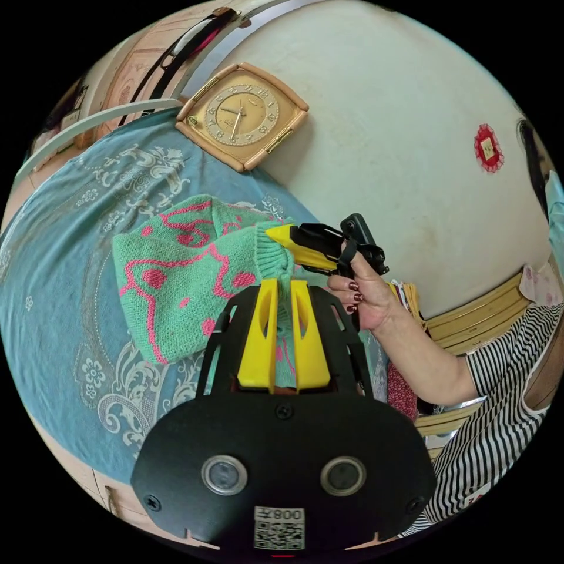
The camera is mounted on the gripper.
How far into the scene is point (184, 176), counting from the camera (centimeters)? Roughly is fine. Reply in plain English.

Close to 45cm.

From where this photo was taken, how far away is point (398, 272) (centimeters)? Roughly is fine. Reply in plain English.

129cm or so.

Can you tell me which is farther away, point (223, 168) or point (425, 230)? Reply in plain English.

Farther: point (425, 230)

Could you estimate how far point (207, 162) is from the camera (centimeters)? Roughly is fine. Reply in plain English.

Looks like 55cm.

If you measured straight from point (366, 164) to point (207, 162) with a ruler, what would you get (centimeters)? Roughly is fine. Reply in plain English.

Best guess: 83cm.

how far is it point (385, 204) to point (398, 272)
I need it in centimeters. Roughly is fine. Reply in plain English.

Straight line: 70cm.

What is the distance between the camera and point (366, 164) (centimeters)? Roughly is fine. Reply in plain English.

That's 70cm.

